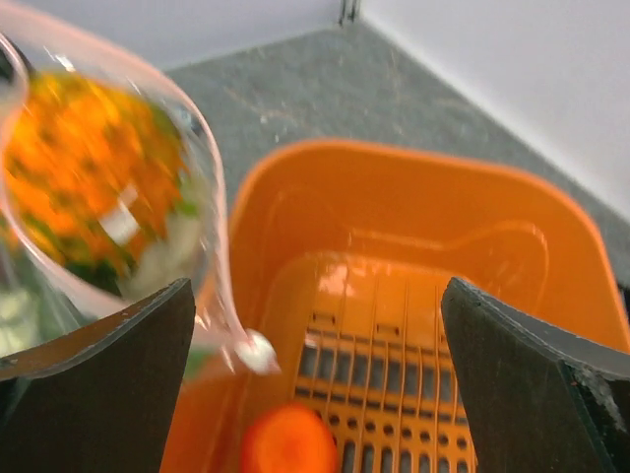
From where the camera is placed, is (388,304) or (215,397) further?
(388,304)

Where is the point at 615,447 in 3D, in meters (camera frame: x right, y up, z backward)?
(0.045, -0.031, -0.061)

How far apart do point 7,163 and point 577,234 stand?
36.8 centimetres

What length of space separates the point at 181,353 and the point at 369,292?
1.064ft

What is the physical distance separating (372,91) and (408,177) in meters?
0.375

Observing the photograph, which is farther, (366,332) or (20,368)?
(366,332)

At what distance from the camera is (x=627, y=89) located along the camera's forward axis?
1.709ft

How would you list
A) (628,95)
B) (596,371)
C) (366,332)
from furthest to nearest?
(628,95), (366,332), (596,371)

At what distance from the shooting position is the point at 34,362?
0.077 m

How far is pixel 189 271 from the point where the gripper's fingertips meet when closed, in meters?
0.116

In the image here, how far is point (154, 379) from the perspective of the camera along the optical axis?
112mm

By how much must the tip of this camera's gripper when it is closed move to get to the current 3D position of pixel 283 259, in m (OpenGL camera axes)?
(-0.033, -0.007, -0.288)

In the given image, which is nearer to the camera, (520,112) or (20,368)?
(20,368)

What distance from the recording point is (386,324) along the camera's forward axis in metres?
0.422

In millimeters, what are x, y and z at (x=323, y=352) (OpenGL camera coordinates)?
(8, -109, -401)

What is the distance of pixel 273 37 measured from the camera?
812 mm

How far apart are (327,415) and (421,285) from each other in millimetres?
166

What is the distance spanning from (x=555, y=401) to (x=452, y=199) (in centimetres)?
31.8

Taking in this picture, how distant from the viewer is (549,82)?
601 millimetres

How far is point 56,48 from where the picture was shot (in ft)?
0.656

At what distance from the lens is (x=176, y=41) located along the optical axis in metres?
0.751

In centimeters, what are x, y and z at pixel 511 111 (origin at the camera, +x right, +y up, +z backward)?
(31.2, 19.7, -66.7)

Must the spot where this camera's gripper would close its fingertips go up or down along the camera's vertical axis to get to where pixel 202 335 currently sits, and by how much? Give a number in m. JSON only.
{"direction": "down", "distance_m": 0.029}

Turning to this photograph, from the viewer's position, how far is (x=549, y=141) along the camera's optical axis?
2.065ft

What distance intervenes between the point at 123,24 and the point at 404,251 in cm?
58.8

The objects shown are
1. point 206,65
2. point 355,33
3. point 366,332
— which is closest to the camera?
point 366,332

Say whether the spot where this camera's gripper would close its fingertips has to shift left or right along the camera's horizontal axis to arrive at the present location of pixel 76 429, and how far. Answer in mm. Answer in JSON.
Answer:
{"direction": "left", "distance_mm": 45}
